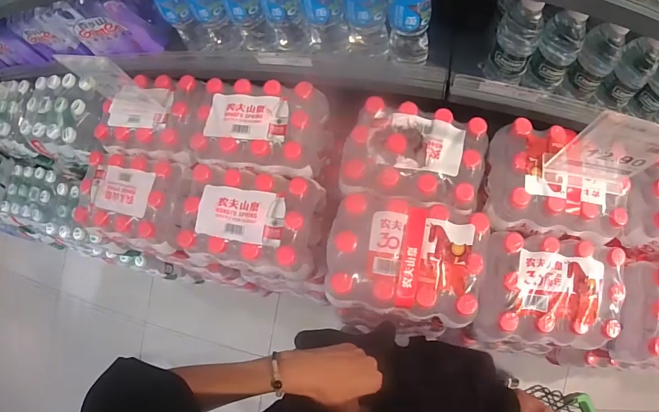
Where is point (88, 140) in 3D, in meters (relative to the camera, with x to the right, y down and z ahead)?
(-0.536, -0.153, 0.820)

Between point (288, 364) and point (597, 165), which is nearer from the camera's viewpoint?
point (288, 364)

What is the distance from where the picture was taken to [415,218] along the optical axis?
59.3 centimetres

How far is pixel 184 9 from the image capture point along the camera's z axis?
24.17 inches

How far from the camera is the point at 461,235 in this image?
0.58m

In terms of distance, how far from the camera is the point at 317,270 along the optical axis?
2.606ft

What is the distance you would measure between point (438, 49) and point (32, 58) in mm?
899

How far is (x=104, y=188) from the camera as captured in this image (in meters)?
0.74

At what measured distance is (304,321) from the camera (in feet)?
5.26

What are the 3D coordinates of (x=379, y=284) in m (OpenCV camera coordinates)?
(0.070, 0.110, 0.582)

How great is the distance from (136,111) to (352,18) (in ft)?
1.54

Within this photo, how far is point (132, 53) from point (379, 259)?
63.3 centimetres

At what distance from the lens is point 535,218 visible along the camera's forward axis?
2.010 ft

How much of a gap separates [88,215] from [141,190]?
13.4 cm

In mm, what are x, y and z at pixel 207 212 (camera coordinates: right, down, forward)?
(-208, 9, 700)

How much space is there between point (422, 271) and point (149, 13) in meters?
0.66

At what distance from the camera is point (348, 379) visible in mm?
443

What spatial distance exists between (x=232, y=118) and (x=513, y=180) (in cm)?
48.7

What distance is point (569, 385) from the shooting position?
1.33 meters
